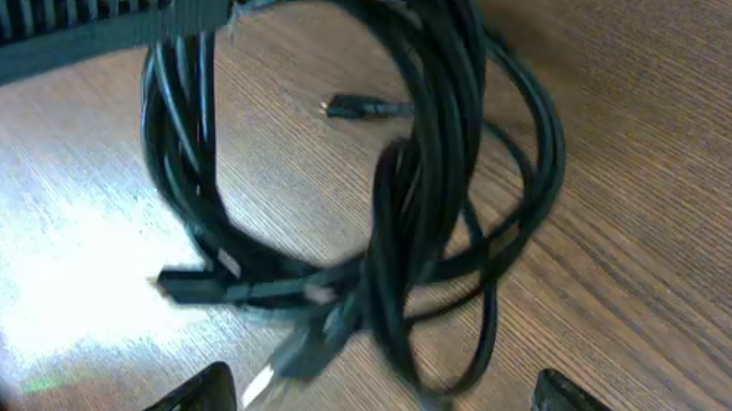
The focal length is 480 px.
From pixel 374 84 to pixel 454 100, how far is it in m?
0.142

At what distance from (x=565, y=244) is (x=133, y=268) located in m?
0.267

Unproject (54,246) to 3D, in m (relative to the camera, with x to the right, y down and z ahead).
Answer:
(-0.228, 0.030, 0.356)

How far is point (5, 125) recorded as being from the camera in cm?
41.2

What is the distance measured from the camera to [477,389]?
212 mm

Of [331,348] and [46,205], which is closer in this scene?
[331,348]

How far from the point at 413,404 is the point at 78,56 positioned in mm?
192

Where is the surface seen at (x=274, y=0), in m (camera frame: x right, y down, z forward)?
(-0.028, -0.064, 0.152)

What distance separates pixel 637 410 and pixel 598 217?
0.081 metres

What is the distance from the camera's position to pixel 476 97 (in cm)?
13.2

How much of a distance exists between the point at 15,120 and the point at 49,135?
5.1cm

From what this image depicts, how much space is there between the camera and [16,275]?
1.210 ft

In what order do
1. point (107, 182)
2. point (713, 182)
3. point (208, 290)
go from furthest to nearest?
1. point (107, 182)
2. point (713, 182)
3. point (208, 290)

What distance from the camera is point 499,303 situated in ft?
0.704

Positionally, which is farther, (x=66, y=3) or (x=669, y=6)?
(x=669, y=6)

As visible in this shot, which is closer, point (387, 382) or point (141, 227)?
point (387, 382)

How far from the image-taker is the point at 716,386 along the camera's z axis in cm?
17.4

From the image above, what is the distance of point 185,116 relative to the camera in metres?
0.152

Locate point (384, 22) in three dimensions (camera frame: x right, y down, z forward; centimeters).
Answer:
(0.5, -5.1, 13.3)

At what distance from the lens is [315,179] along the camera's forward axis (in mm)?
270

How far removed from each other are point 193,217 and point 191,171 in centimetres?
1.5

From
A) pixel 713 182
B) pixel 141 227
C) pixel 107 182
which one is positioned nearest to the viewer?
pixel 713 182

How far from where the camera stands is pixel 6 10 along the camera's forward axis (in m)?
0.124
